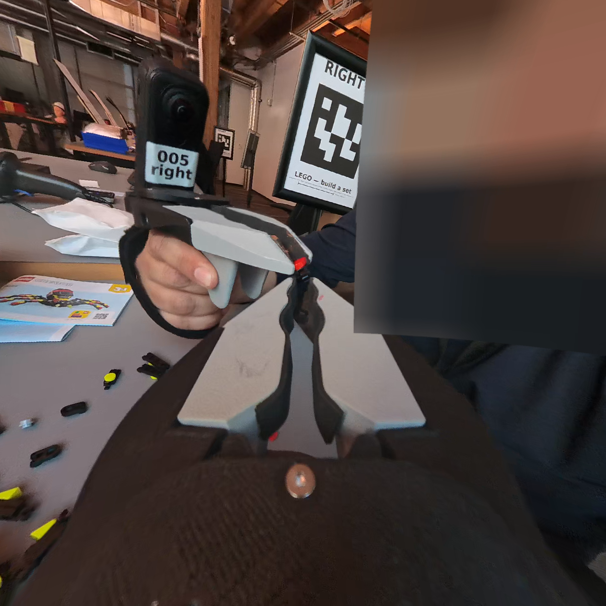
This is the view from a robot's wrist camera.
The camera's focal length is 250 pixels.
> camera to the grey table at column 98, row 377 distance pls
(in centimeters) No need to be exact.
Looks like 23 centimeters.
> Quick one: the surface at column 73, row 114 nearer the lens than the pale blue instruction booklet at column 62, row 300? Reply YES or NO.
NO.
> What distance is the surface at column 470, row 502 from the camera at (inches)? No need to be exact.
The camera is 2 inches from the surface at column 470, row 502.
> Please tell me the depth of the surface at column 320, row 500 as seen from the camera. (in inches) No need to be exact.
About 2 inches.
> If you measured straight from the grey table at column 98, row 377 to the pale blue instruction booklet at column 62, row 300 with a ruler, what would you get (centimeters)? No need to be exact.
Close to 15 centimeters.
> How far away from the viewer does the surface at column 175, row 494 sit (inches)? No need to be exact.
Estimated at 2 inches.
